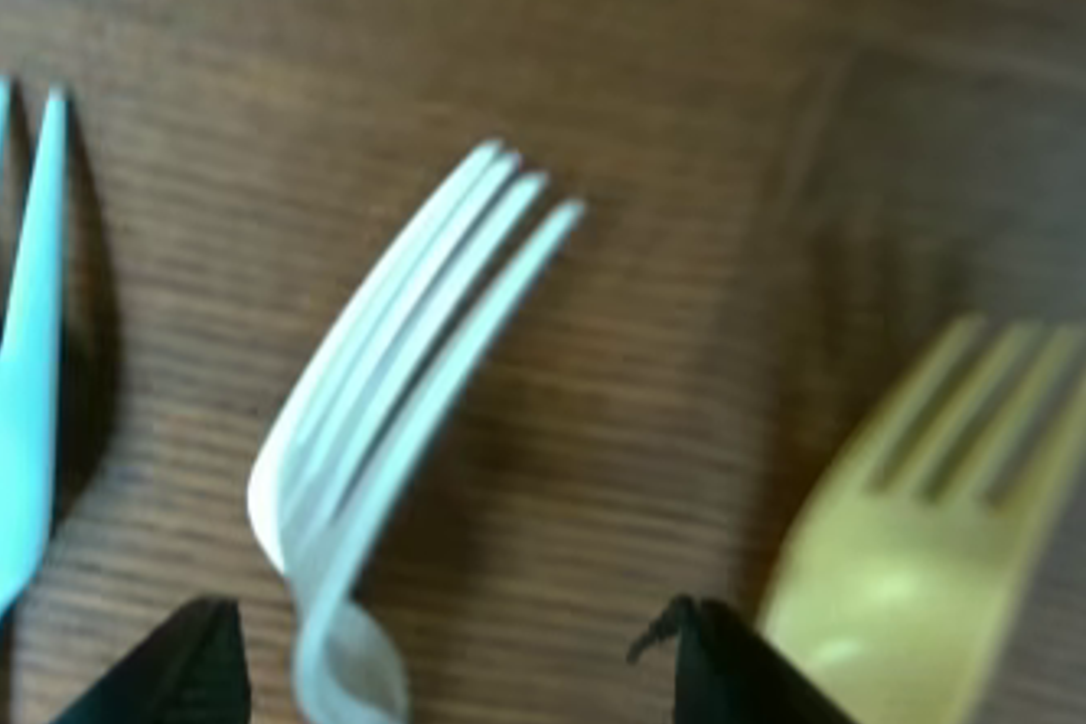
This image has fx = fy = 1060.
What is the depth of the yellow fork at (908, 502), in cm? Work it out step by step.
True span ≈ 2.4 cm
Edge pixels: (830, 468), (1039, 560)
Span in pixels = √((1039 - 830)² + (560 - 468)²) = 228 px
Depth = focal length × true span / span in pixels = 1060 × 2.4 / 228 = 11.2 cm
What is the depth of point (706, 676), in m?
0.083
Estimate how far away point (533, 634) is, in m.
0.116
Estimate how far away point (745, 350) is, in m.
0.107
